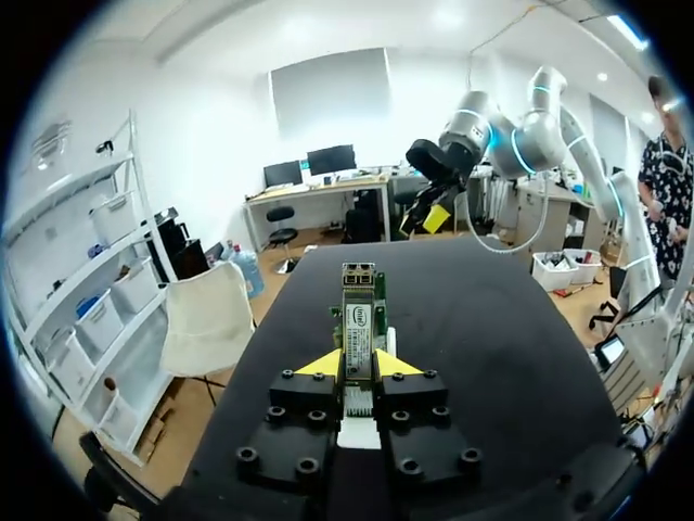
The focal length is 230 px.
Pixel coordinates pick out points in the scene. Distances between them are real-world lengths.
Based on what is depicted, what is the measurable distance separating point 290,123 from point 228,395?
3.34 m

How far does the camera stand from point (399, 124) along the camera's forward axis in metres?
2.51

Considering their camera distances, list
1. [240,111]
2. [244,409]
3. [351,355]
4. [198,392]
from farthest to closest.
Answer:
1. [240,111]
2. [198,392]
3. [244,409]
4. [351,355]

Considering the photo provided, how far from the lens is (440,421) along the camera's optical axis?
0.199ft

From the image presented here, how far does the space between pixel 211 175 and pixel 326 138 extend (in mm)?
1573

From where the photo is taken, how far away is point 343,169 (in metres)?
2.69

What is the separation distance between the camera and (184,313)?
0.96 meters

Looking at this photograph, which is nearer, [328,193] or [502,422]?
[502,422]

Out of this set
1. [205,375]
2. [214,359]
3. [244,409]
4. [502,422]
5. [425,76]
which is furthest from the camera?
[425,76]

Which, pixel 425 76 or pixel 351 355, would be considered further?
pixel 425 76

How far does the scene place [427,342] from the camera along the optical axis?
381 mm

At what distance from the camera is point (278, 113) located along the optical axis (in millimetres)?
2606

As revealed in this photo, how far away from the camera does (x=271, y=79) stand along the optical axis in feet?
7.65

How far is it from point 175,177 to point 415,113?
285.1 cm

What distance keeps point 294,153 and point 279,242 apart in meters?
1.57

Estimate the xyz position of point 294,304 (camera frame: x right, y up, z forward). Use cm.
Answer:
(-15.4, -9.5, 53.7)

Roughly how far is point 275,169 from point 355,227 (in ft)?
5.17

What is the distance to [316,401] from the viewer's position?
68 millimetres

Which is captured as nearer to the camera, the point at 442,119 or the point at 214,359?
the point at 214,359

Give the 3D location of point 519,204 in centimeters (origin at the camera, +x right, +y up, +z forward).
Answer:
(151.9, 57.1, 168.9)

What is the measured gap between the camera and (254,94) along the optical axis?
2.47 meters

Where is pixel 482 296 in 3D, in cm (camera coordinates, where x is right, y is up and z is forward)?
(28.2, -7.1, 46.1)

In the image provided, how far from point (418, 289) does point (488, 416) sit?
33.9 cm
